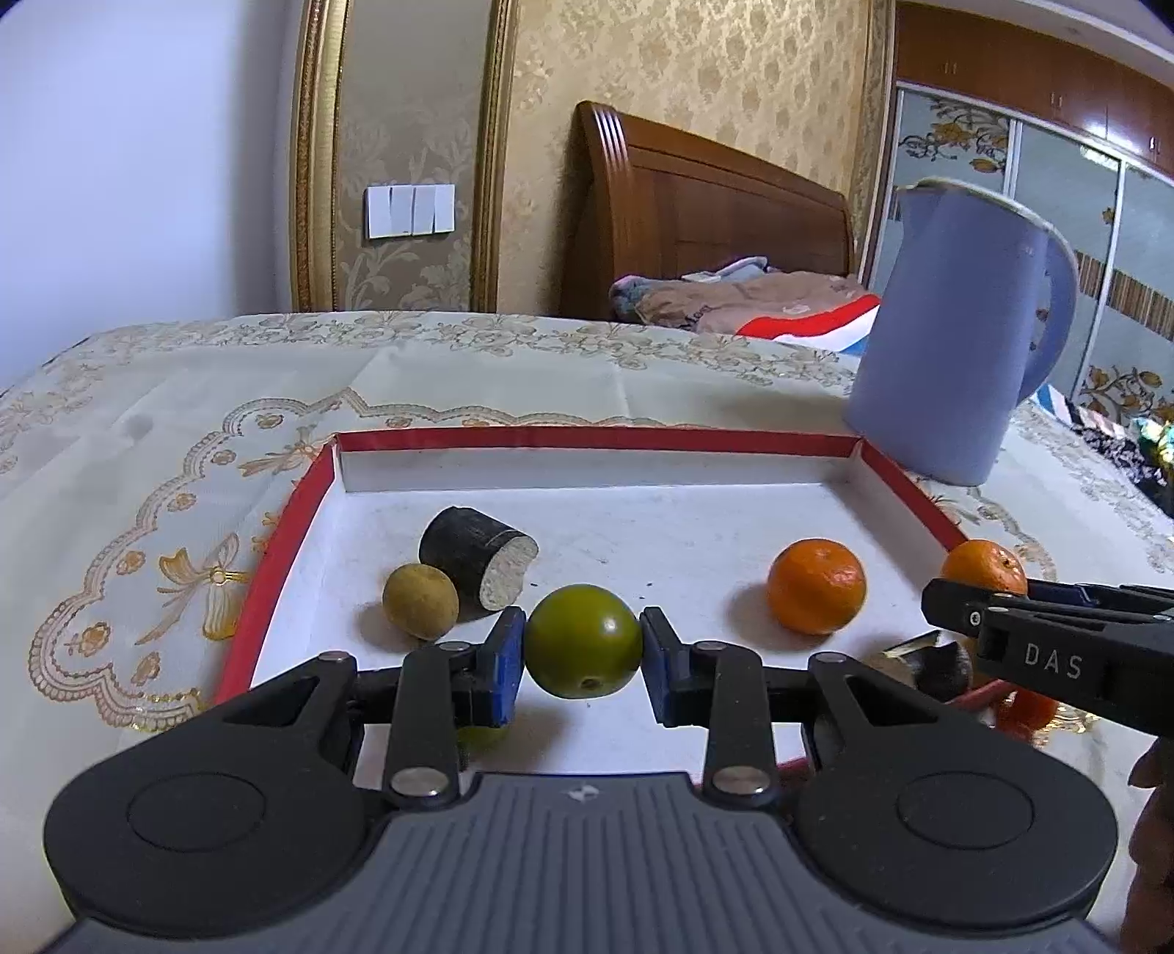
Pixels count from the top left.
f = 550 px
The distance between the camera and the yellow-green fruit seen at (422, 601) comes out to 19.0 cm.
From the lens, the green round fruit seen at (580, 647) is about 13.6 cm away.
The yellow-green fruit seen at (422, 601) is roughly 2.9 cm across.
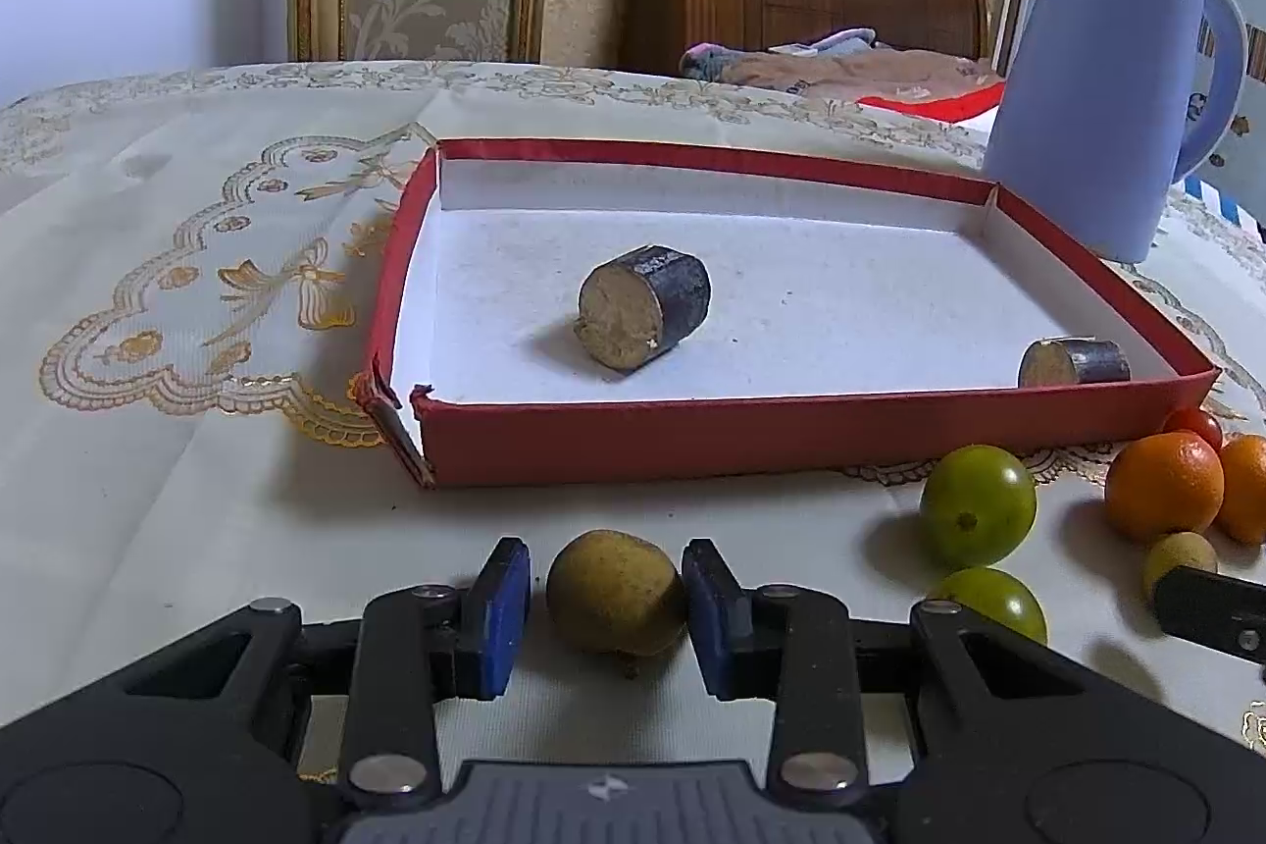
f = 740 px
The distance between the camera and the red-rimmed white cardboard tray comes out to 30.7 cm.
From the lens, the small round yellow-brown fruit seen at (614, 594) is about 13.8 cm away.
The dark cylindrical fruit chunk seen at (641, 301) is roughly 3.4 cm across.
